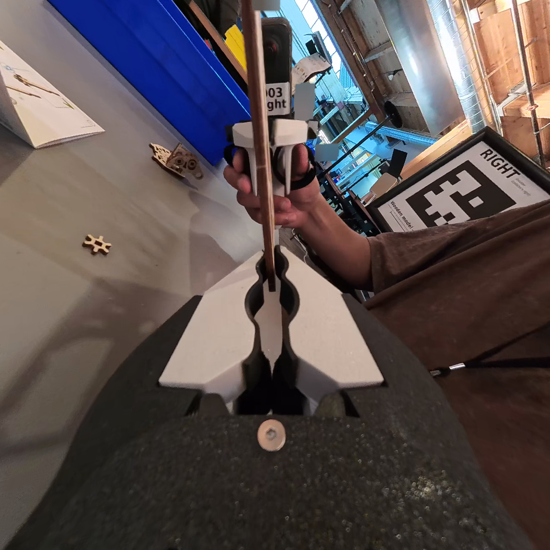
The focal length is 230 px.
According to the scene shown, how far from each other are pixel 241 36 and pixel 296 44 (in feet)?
16.471

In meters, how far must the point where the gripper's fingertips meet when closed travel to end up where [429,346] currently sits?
0.260

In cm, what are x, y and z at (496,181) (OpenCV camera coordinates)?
(49.1, -20.8, 51.0)

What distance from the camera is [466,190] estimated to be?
54.0 cm

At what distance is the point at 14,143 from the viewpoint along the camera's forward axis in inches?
6.02

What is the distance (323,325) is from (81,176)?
0.708ft

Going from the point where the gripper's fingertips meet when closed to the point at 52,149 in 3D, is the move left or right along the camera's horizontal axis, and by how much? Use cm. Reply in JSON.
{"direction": "left", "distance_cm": 16.6}

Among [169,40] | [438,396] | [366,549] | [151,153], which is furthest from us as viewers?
[169,40]

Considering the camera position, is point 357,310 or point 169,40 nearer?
point 357,310

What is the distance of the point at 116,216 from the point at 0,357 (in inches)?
4.71

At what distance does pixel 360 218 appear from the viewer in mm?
2318

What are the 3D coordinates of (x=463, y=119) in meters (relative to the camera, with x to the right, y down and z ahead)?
(3.050, -2.517, 3.737)

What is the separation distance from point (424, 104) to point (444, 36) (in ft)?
2.973

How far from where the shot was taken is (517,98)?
309.6 centimetres

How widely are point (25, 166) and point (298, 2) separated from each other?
7.432 meters

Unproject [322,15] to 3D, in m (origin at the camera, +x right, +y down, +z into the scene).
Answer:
(1.014, -5.584, 4.967)

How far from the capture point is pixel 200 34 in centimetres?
136.8

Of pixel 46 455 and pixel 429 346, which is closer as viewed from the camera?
pixel 46 455

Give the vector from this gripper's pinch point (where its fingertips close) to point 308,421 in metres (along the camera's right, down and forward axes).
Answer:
(0.008, 0.047, -0.101)

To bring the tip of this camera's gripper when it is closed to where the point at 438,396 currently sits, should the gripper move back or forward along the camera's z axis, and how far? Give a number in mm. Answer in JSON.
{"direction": "back", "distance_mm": 92}

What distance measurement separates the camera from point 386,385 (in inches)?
2.51

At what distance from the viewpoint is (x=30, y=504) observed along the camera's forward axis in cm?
8.3

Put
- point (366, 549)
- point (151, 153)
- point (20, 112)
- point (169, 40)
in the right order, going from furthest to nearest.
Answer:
point (169, 40) → point (151, 153) → point (20, 112) → point (366, 549)

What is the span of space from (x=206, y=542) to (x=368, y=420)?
39 millimetres

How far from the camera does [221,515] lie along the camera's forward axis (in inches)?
1.55

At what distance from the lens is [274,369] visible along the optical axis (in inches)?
8.88
